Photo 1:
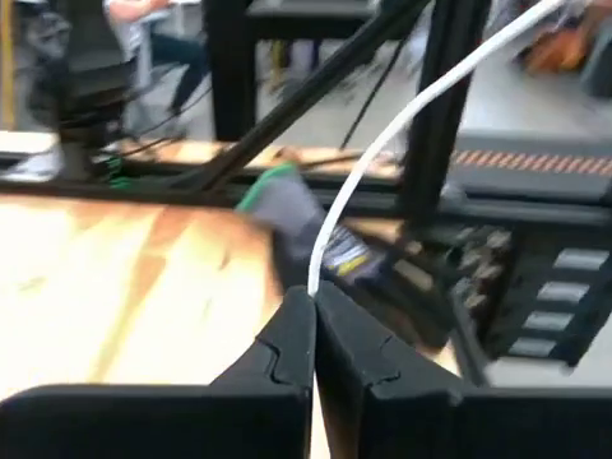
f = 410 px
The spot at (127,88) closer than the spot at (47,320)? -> Nope.
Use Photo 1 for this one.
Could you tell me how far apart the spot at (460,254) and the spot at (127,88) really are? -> Approximately 375 millimetres.
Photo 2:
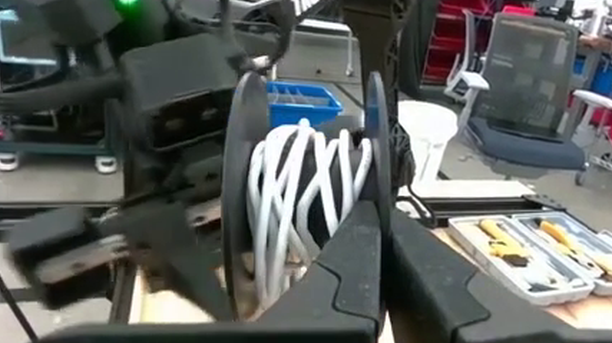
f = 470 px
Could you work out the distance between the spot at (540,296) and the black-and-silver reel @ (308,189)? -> Approximately 579 millimetres.
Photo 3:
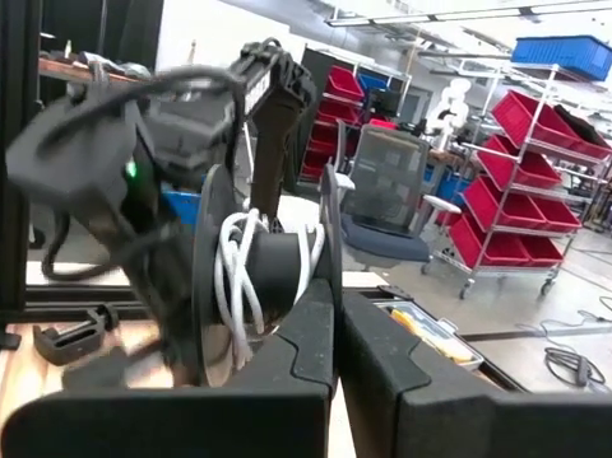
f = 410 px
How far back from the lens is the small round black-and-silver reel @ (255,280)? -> Approximately 121 millimetres.
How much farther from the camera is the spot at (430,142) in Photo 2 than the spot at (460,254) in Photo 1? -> 1391 millimetres.
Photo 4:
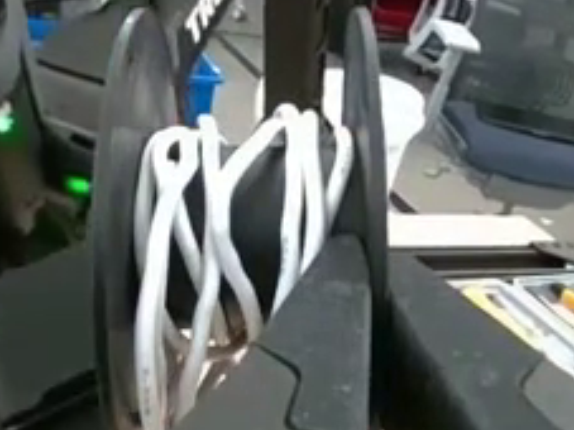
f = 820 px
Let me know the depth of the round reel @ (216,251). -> Approximately 121 millimetres.
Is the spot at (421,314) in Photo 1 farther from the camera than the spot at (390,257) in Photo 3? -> Nope.
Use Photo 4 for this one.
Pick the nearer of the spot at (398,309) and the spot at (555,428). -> The spot at (555,428).
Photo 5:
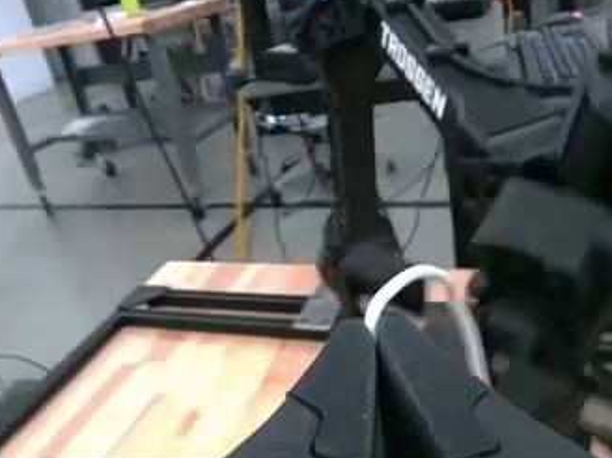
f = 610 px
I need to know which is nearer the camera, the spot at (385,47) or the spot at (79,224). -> The spot at (385,47).
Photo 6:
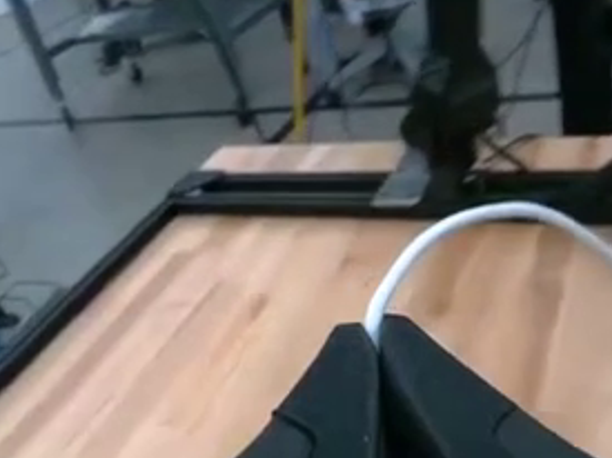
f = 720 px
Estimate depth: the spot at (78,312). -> Approximately 787 millimetres.
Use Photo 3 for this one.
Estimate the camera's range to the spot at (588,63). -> Approximately 2746 millimetres.
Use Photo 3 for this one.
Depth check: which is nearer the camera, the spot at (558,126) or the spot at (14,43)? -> The spot at (14,43).
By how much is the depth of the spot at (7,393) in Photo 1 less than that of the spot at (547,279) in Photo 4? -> 603 millimetres.
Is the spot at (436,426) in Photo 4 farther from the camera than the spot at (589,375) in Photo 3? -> Nope.
